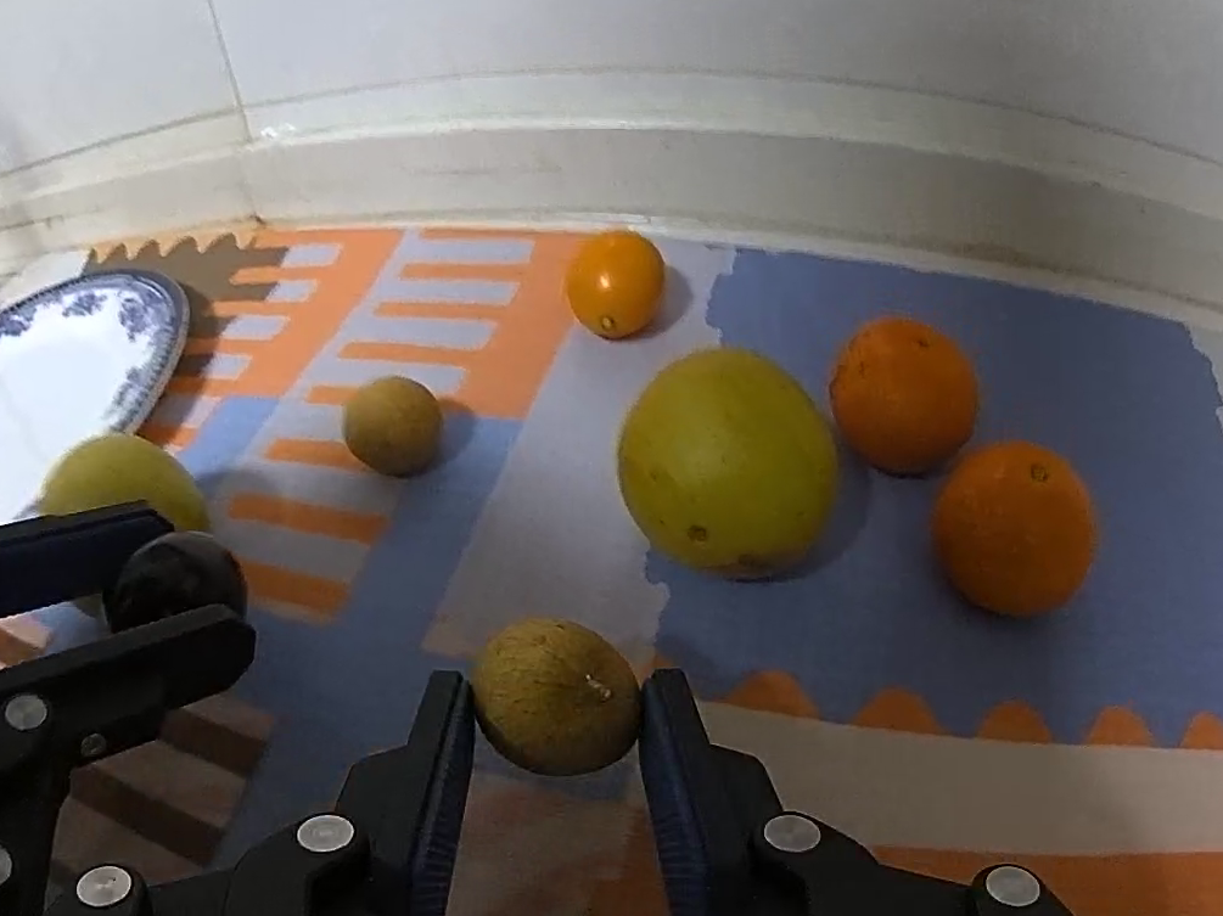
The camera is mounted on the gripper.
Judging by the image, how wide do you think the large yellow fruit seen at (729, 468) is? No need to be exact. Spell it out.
forty-seven millimetres
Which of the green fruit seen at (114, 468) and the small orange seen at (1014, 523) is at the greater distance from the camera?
the green fruit
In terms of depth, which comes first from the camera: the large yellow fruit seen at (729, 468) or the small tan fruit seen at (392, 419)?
the large yellow fruit
